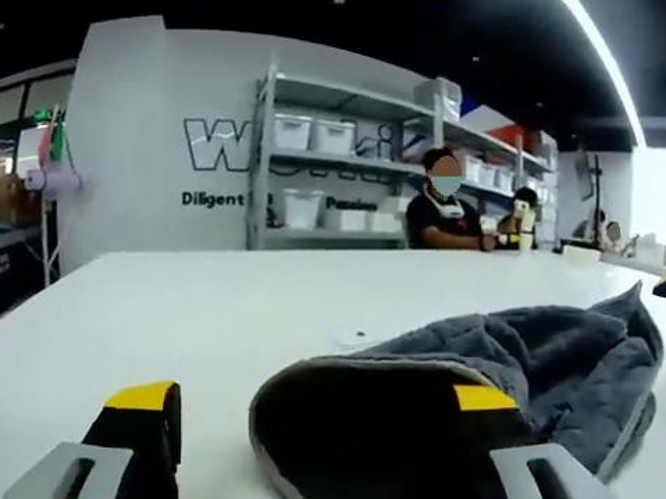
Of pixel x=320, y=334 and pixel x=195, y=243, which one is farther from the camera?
pixel x=195, y=243
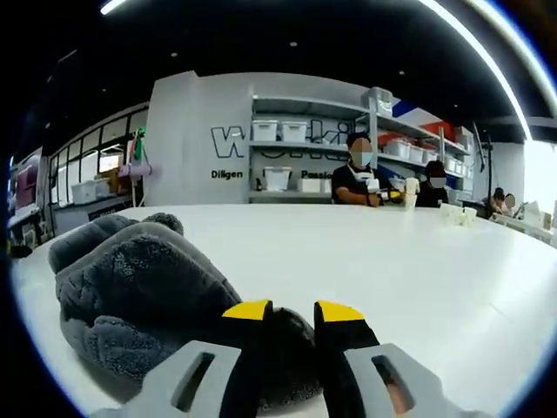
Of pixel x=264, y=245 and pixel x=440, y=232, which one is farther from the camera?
pixel x=440, y=232
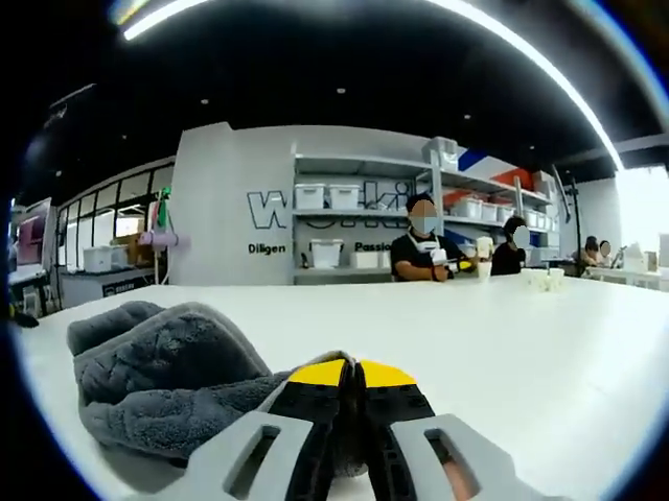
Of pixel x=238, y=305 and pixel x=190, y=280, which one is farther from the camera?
pixel x=190, y=280
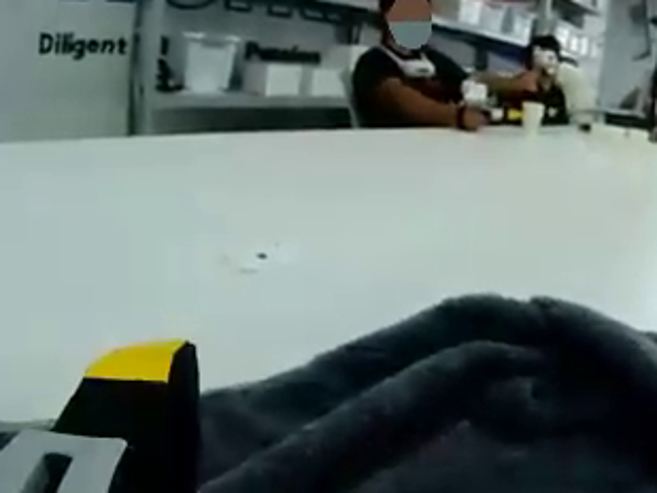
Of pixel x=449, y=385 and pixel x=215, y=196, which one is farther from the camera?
pixel x=215, y=196
